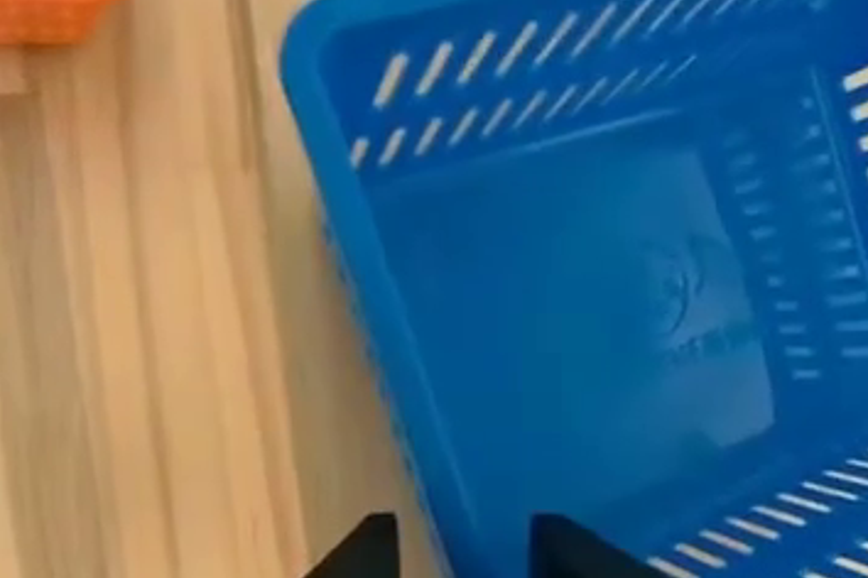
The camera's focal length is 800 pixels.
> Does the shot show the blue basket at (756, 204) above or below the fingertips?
Above.
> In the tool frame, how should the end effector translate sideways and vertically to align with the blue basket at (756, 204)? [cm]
Right 12.2cm, up 2.3cm.
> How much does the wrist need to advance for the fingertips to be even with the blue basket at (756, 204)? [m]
0.208m.
